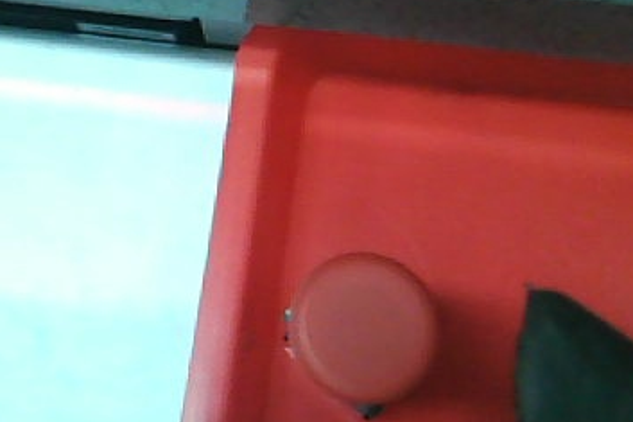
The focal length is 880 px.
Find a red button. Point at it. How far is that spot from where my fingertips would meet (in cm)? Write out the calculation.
Where the fingertips would meet: pixel (245, 371), depth ≈ 11.7 cm
Red button: pixel (361, 333), depth ≈ 23.0 cm
Ahead = object depth − fingertip depth = 23.0 − 11.7 = 11.3 cm
Right of the fingertips ≈ 3.3 cm
Down from the fingertips ≈ 2.1 cm
Total distance = √(ahead² + right² + down²) = √(11.3² + 3.3² + 2.1²) = 12.0 cm
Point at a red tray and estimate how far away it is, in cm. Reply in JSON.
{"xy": [632, 189], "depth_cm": 30.6}
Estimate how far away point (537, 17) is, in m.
0.25
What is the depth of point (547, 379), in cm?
10.4
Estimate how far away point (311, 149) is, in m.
0.32
